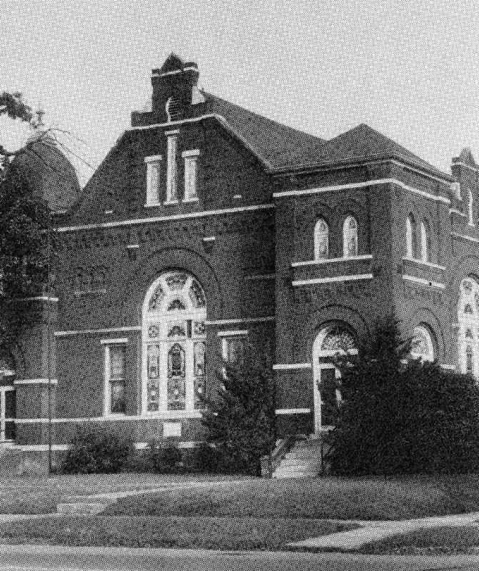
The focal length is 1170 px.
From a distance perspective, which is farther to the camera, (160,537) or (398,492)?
(398,492)

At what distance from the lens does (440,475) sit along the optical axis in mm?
28781

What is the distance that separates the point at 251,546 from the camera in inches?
648

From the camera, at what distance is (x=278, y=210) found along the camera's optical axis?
117 ft

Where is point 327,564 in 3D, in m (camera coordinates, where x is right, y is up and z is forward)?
(1.07, -3.41, 14.24)

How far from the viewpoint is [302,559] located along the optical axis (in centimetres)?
1480

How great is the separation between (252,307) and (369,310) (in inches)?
182

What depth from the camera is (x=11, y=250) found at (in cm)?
3847

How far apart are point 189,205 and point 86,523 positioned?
20.1m

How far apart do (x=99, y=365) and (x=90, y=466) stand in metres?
3.71

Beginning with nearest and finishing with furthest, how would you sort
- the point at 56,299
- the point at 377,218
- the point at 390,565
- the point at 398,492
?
the point at 390,565 < the point at 398,492 < the point at 377,218 < the point at 56,299

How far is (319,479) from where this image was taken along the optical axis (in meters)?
30.4

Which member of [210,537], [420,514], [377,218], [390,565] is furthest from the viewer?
[377,218]

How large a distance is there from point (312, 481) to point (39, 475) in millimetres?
12517

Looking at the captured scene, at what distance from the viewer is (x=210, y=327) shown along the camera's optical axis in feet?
124

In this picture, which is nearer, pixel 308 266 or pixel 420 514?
pixel 420 514

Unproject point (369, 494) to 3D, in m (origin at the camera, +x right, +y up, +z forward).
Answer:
(2.73, -4.41, 24.58)

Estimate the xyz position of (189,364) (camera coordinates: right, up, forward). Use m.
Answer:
(-1.65, -2.61, 38.69)

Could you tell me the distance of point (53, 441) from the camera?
39625 millimetres

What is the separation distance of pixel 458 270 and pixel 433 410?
11.2m

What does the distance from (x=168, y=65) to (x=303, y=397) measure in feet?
41.7

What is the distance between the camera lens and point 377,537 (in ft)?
56.2

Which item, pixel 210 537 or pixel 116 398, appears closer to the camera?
pixel 210 537
